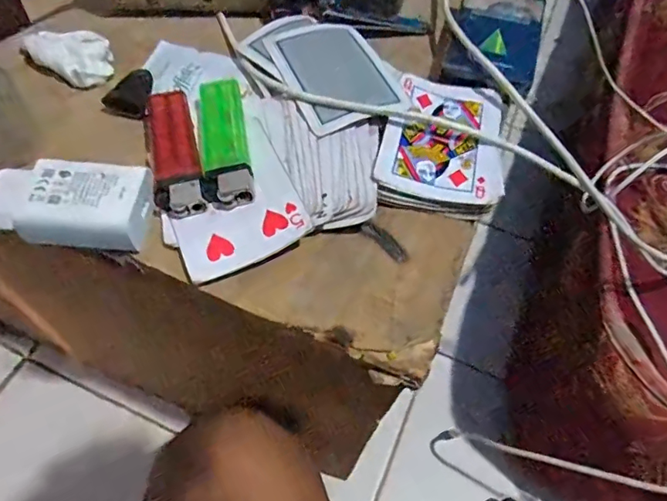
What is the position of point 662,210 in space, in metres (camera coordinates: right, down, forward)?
(0.298, -0.036, 0.455)

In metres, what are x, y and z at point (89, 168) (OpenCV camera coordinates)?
(-0.116, -0.039, 0.239)

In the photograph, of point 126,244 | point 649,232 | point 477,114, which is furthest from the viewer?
point 649,232

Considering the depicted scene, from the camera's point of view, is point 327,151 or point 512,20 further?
point 512,20

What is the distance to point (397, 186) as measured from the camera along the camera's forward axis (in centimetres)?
25.8

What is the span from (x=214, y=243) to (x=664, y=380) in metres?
0.321

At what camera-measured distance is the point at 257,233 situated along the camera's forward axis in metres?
0.241

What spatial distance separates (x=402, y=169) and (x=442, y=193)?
2.4 cm

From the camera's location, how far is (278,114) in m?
0.280

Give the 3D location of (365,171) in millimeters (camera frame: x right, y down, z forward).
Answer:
(17, -41, 261)

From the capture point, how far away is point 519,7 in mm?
327

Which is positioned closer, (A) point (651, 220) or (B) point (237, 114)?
(B) point (237, 114)

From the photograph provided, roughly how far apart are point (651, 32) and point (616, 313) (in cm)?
44.6

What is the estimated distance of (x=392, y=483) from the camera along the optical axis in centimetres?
50.4

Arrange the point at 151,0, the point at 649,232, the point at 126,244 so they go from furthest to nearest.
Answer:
the point at 649,232 → the point at 151,0 → the point at 126,244

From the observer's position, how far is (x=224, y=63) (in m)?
0.314

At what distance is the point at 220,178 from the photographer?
9.70 inches

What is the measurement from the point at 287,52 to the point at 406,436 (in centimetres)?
40.1

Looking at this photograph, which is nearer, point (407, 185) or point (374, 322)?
point (374, 322)

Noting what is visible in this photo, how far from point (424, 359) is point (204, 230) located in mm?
121

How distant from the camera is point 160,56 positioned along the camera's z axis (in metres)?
0.315

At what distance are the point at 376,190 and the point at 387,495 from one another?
36.8cm

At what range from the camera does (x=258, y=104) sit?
0.284 metres
